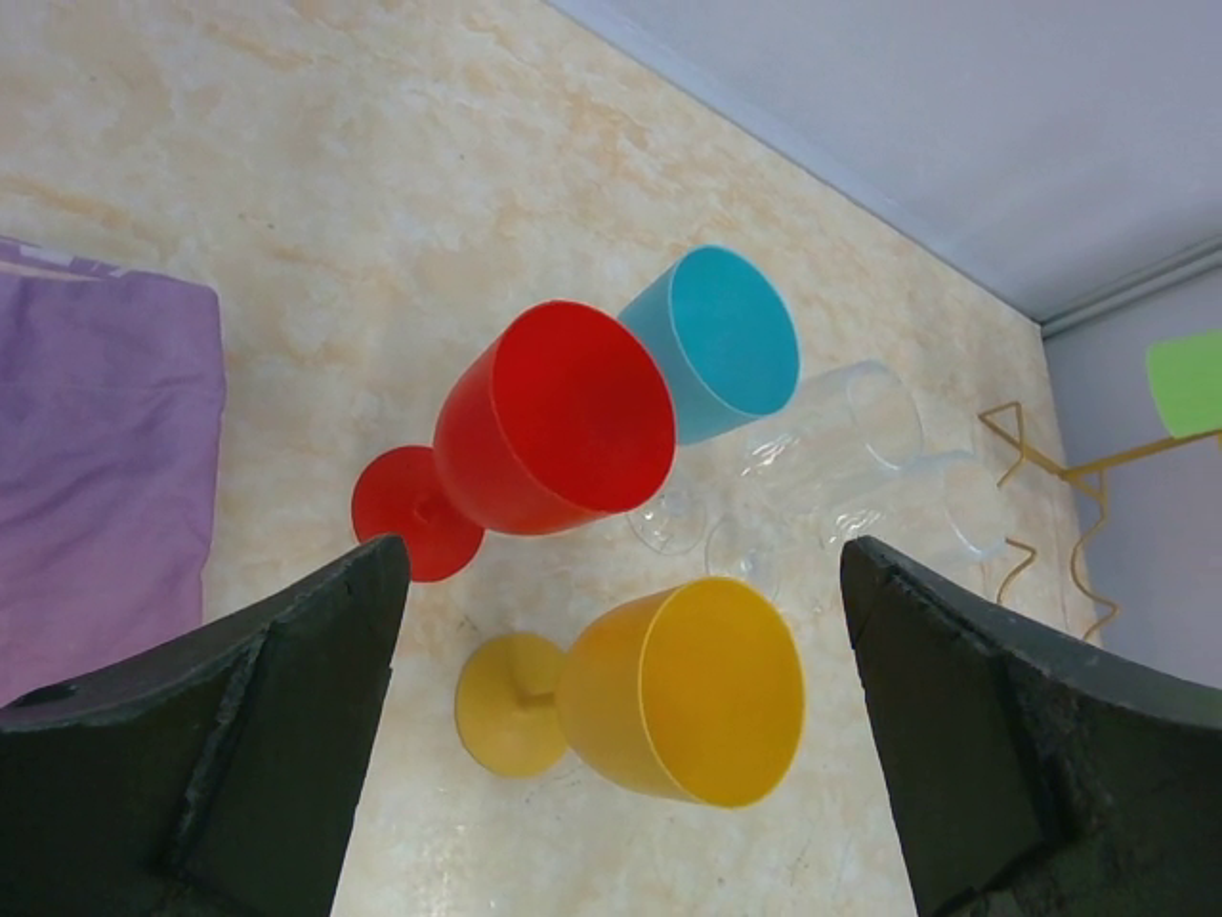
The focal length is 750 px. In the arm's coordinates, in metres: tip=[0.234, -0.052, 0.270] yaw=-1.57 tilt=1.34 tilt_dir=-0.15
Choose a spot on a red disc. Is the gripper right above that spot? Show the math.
Red disc: at (396, 497)
Where the gripper would land: (322, 689)
Offset right in the image ≈ 0.020 m
Offset up in the image ≈ 0.099 m
Image right, in the arm's axes = (cos(yaw), sin(yaw)) = (cos(-1.57), sin(-1.57)) = (0.001, -1.000)
Image up, in the arm's axes = (-sin(yaw), cos(yaw)) = (1.000, 0.001)
Move = offset right · image right + offset up · image up = 0.020 · (0.001, -1.000) + 0.099 · (1.000, 0.001) = (0.099, -0.020) m
Target = tip + move = (0.234, -0.052) + (0.099, -0.020) = (0.333, -0.072) m
Distance to move = √(0.099² + (-0.020)²) = 0.101 m
Lined up (within 0.02 m)? 0.101 ≥ 0.02, so no
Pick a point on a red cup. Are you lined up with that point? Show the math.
Red cup: at (554, 438)
Where the gripper would land: (322, 689)
Offset right in the image ≈ 0.059 m
Offset up in the image ≈ 0.102 m
Image right, in the arm's axes = (cos(yaw), sin(yaw)) = (cos(-1.57), sin(-1.57)) = (0.001, -1.000)
Image up, in the arm's axes = (-sin(yaw), cos(yaw)) = (1.000, 0.001)
Move = offset right · image right + offset up · image up = 0.059 · (0.001, -1.000) + 0.102 · (1.000, 0.001) = (0.102, -0.059) m
Target = tip + move = (0.234, -0.052) + (0.102, -0.059) = (0.336, -0.111) m
Distance to move = √(0.102² + (-0.059)²) = 0.118 m
Lined up (within 0.02 m)? 0.118 ≥ 0.02, so no
